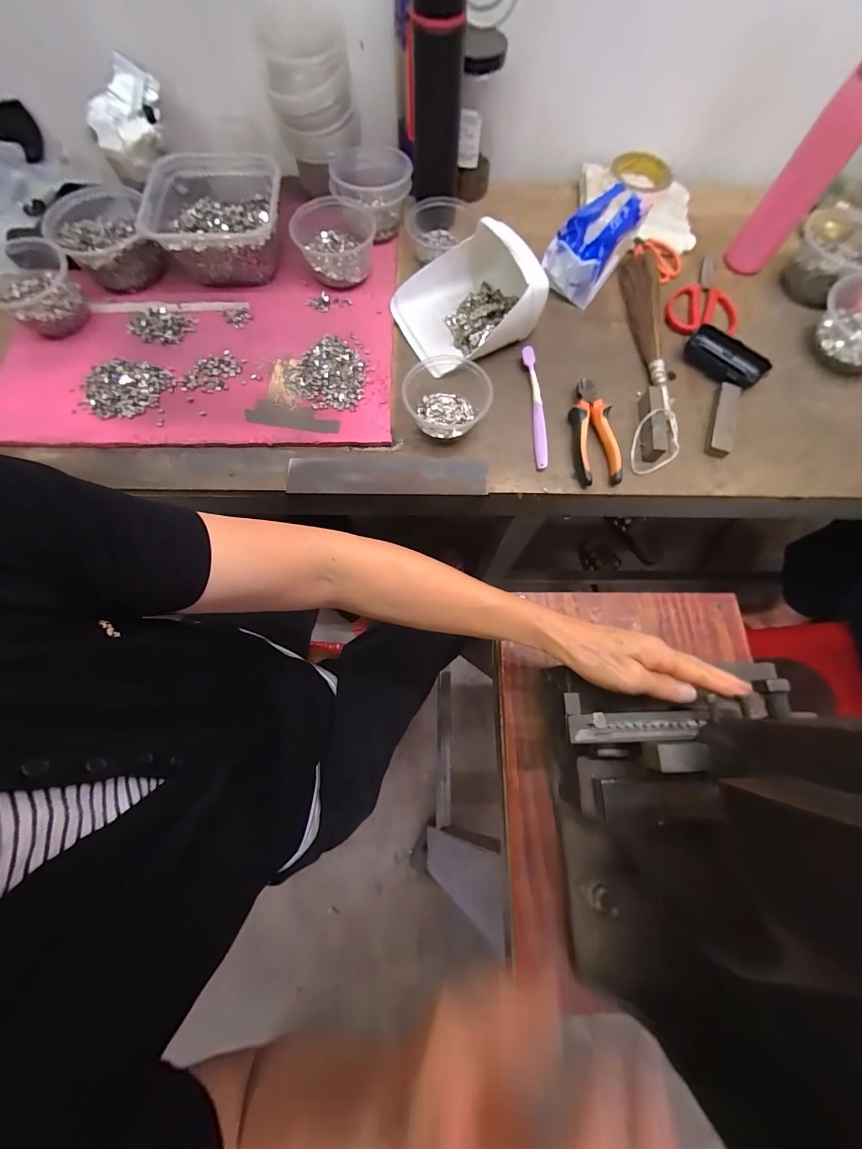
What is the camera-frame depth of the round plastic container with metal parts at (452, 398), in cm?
47.6
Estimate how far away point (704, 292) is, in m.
0.550
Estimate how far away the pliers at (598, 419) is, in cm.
47.9
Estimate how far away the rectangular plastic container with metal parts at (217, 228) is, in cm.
52.4
